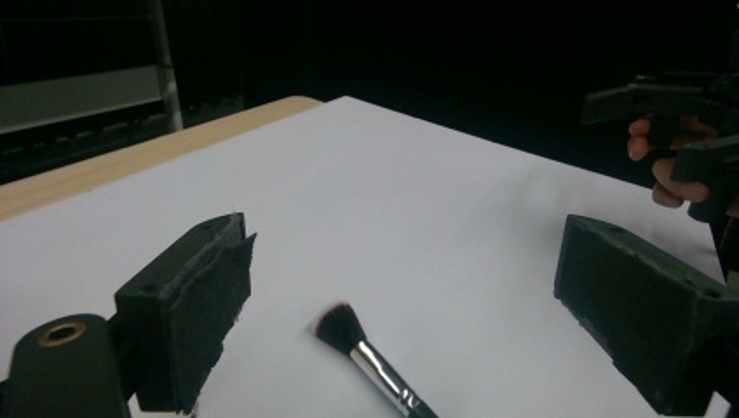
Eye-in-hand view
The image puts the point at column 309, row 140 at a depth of 47.9 centimeters.
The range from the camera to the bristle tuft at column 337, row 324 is 23.0 centimeters.
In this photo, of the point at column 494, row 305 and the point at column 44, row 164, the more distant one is the point at column 44, row 164.
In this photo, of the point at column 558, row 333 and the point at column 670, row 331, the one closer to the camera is the point at column 670, row 331.
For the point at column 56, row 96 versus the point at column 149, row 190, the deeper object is the point at column 56, row 96.
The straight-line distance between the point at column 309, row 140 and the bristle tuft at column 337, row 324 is 30.1 centimeters.
